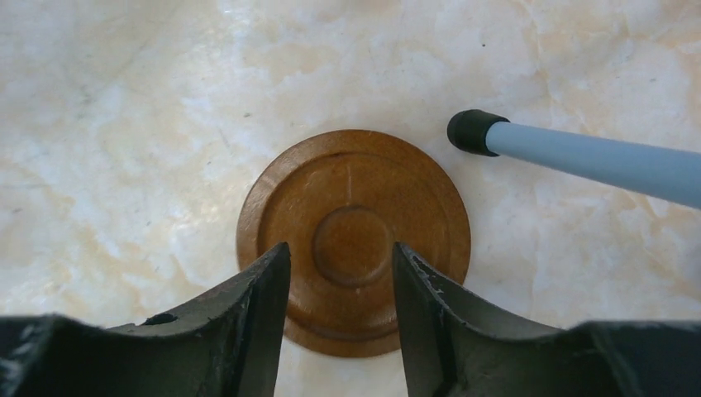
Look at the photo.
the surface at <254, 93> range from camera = 169 millimetres
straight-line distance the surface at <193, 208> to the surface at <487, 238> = 146 millimetres
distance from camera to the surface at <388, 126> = 171 millimetres
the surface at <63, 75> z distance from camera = 168 millimetres
